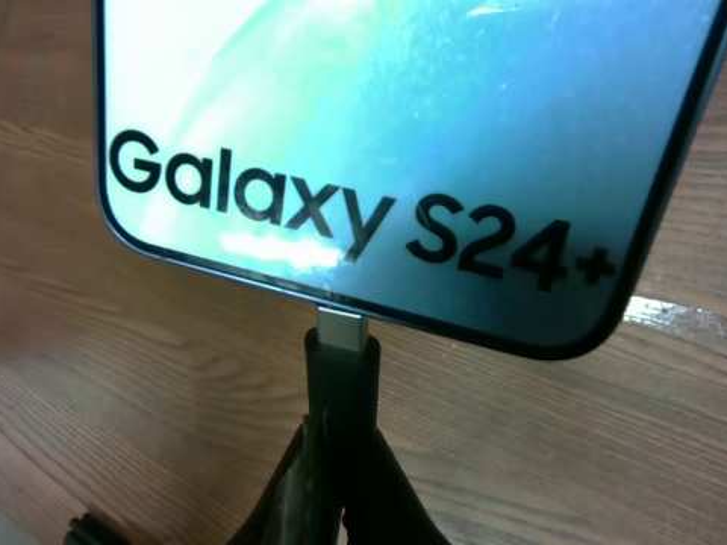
does the spot at [247, 206] exceed 0.03 meters in distance from the camera
(yes/no) Yes.
Distance of the spot at [511, 289] from the lens in meters? About 0.062 meters.
Measure the spot at [511, 289] to the spot at [497, 77], straight line. In meters, please. About 0.025 meters.
Of the spot at [724, 429] and the spot at [317, 84], which one is farther from the camera? The spot at [724, 429].
the depth at the spot at [426, 277] in meters? About 0.064 meters.
